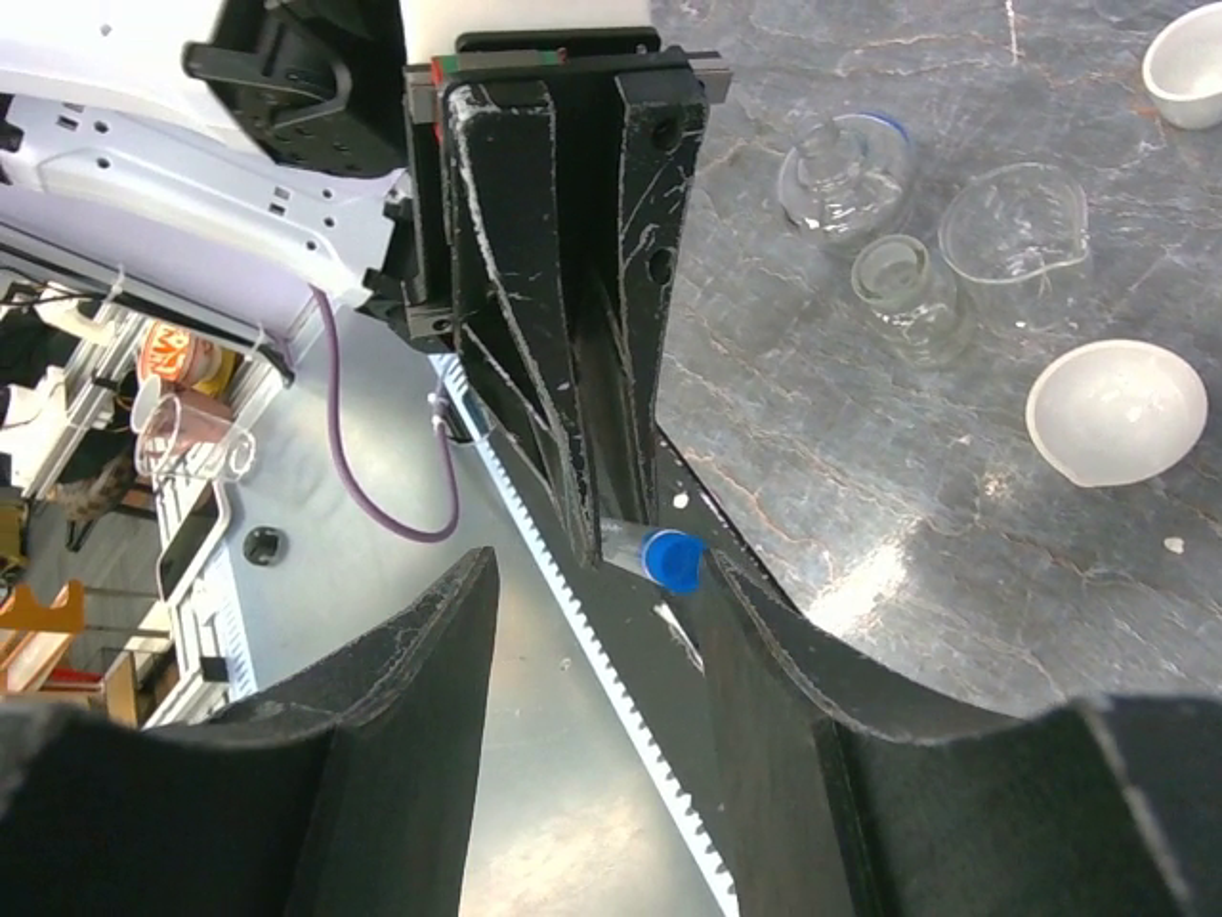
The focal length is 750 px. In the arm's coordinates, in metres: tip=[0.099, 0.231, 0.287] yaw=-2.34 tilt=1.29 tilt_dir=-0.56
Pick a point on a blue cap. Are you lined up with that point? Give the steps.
Blue cap: at (673, 553)
Going straight down, the gripper lands at: (656, 580)
Error right in the picture ≈ 0.004 m
Error up in the picture ≈ 0.006 m
Picture right, in the arm's axes = (cos(yaw), sin(yaw)) = (cos(-2.34), sin(-2.34)) = (-0.696, -0.718)
Picture up, in the arm's axes = (-sin(yaw), cos(yaw)) = (0.718, -0.696)
Move = error right · picture right + error up · picture up = 0.004 · (-0.696, -0.718) + 0.006 · (0.718, -0.696) = (0.002, -0.007) m
Goal = tip + move = (0.099, 0.231) + (0.002, -0.007) = (0.101, 0.224) m
Length of the move = √(0.002² + (-0.007)²) = 0.007 m
Lined up (within 0.02 m)? 0.007 < 0.02, so yes
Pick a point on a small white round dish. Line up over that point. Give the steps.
Small white round dish: at (1117, 409)
Going straight down, the gripper lands at: (656, 580)
Error right in the picture ≈ 0.090 m
Error up in the picture ≈ 0.100 m
Picture right, in the arm's axes = (cos(yaw), sin(yaw)) = (cos(-2.34), sin(-2.34)) = (-0.696, -0.718)
Picture up, in the arm's axes = (-sin(yaw), cos(yaw)) = (0.718, -0.696)
Move = error right · picture right + error up · picture up = 0.090 · (-0.696, -0.718) + 0.100 · (0.718, -0.696) = (0.009, -0.134) m
Goal = tip + move = (0.099, 0.231) + (0.009, -0.134) = (0.108, 0.097) m
Length of the move = √(0.009² + (-0.134)²) = 0.134 m
Lined up before moving (within 0.02 m)? 0.134 ≥ 0.02, so no
